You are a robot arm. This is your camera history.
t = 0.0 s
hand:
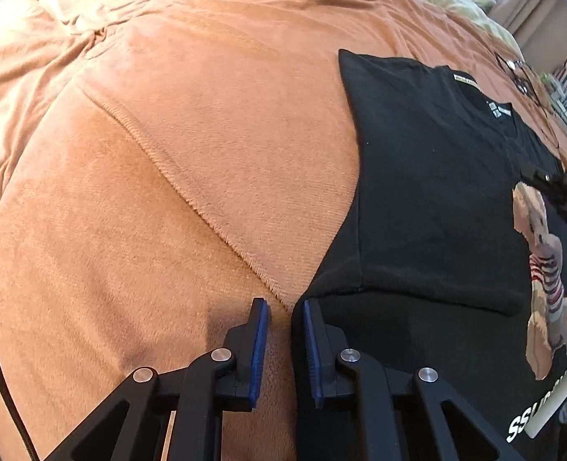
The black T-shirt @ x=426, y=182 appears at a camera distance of 16 cm.
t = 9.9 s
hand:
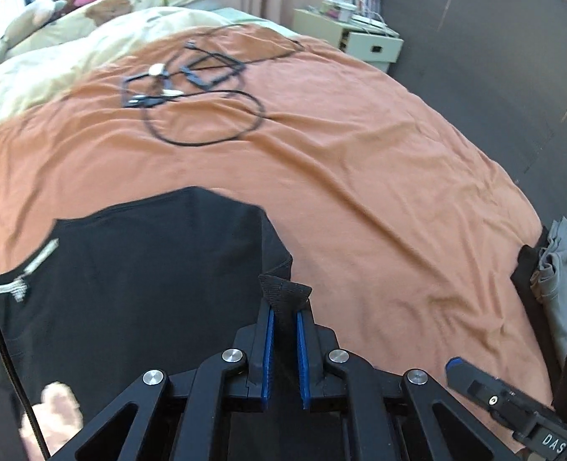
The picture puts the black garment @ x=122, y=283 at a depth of 19 cm.
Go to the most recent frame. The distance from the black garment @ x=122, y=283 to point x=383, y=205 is 26 cm.
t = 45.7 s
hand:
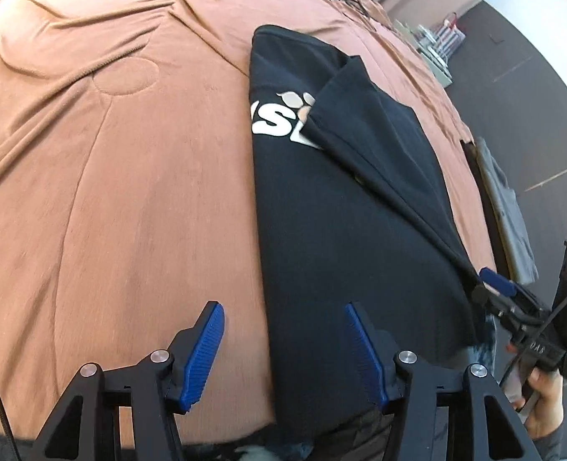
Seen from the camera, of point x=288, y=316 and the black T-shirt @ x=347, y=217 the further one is the black T-shirt @ x=347, y=217.
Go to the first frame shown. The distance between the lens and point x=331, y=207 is 14 cm.
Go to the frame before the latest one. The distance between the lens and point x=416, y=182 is 28 cm.
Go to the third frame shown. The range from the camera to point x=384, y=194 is 20 cm.
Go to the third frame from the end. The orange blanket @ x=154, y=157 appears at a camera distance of 13 cm.
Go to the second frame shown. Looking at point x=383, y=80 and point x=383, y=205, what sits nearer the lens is point x=383, y=205.
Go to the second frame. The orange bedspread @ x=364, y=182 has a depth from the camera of 27 cm.
